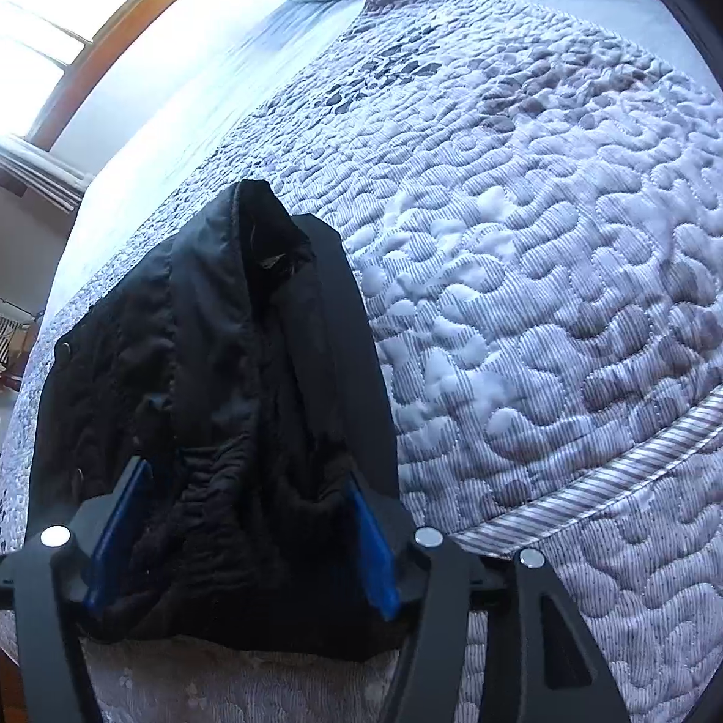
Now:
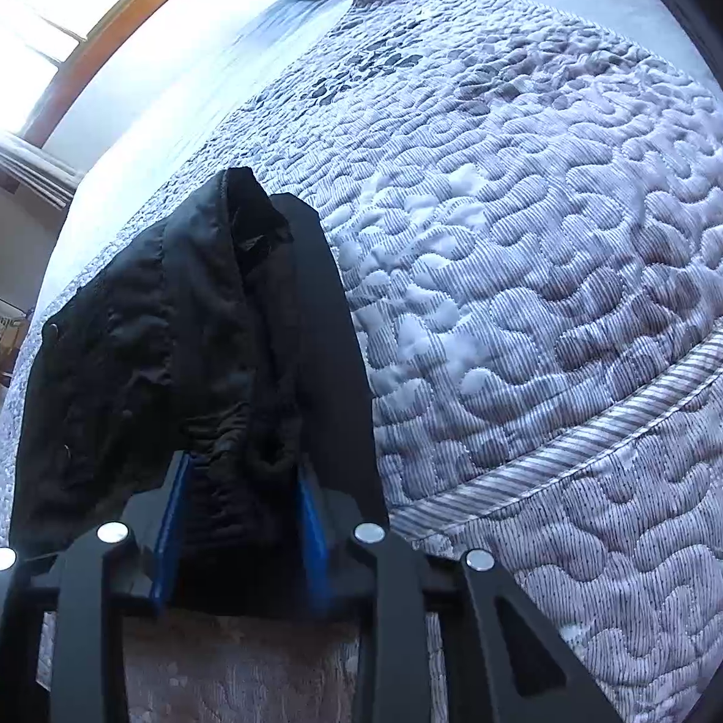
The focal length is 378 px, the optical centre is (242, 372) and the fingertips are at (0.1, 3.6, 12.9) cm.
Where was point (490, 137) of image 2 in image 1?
[517, 158]
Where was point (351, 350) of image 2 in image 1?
[375, 383]
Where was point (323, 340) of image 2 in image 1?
[346, 371]
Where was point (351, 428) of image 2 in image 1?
[375, 464]
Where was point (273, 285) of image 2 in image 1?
[296, 309]
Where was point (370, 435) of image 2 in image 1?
[394, 472]
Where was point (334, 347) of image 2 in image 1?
[357, 379]
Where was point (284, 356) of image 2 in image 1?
[309, 387]
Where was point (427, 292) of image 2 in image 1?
[455, 326]
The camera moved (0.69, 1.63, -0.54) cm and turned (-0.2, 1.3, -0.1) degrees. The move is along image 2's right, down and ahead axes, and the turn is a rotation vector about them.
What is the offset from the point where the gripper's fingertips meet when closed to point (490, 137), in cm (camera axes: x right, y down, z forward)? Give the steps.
In image 1: (517, 158)
Lens distortion: too large to triangulate
Depth by eye ≈ 15.6 cm
Right of the camera ≈ 14.9 cm
Down from the camera ≈ -14.1 cm
Offset = (right, down, depth) − fingertips = (14.9, -14.1, 15.6) − (0.1, 3.6, 12.9) = (14.8, -17.7, 2.7) cm
Between the fingers? no
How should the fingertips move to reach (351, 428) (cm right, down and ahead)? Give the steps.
In image 1: (375, 464)
Lens distortion: too large to triangulate
Depth by eye ≈ 14.1 cm
Right of the camera ≈ 4.2 cm
Down from the camera ≈ 2.2 cm
Offset = (right, down, depth) − fingertips = (4.2, 2.2, 14.1) − (0.1, 3.6, 12.9) = (4.1, -1.4, 1.2) cm
Between the fingers? no
